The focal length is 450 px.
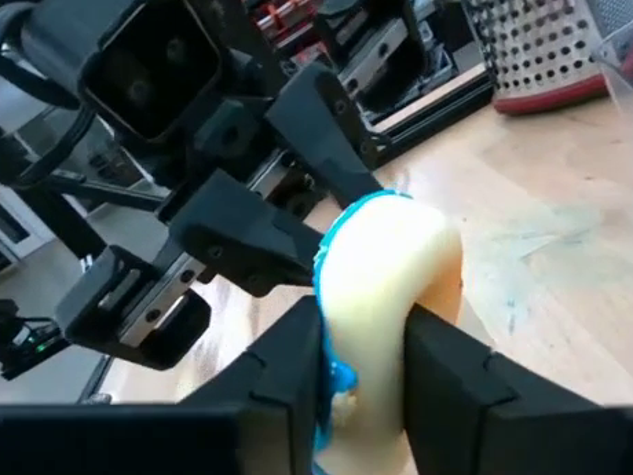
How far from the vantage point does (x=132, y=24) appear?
133 mm

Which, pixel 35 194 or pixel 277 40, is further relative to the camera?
pixel 277 40

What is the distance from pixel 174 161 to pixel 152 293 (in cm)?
5.1

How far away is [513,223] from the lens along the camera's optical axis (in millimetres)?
363

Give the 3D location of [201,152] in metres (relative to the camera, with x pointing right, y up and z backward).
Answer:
(-0.042, 0.031, -0.160)

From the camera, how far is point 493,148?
1.587 ft

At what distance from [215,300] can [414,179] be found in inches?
11.25

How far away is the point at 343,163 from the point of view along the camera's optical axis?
14.6cm

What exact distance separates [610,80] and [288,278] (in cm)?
24.3

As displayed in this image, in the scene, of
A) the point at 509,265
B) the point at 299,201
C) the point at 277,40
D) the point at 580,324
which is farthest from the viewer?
the point at 277,40

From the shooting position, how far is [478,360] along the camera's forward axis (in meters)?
0.071

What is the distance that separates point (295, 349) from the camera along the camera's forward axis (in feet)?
0.247

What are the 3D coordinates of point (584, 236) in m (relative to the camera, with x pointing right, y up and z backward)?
(0.186, 0.001, -0.311)

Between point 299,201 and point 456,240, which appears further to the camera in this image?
point 299,201

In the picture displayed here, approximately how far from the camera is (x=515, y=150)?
1.487 feet

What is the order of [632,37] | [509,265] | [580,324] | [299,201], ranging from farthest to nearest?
[632,37]
[509,265]
[580,324]
[299,201]

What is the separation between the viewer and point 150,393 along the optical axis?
1.500ft

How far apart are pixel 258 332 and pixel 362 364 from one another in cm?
36.6

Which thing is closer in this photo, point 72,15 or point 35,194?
point 72,15

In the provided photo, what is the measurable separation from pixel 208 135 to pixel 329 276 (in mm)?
89

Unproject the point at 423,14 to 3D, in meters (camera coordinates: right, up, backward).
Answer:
(0.452, 0.947, -1.888)

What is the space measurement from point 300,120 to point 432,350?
0.098 metres

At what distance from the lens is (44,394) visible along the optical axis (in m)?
2.776
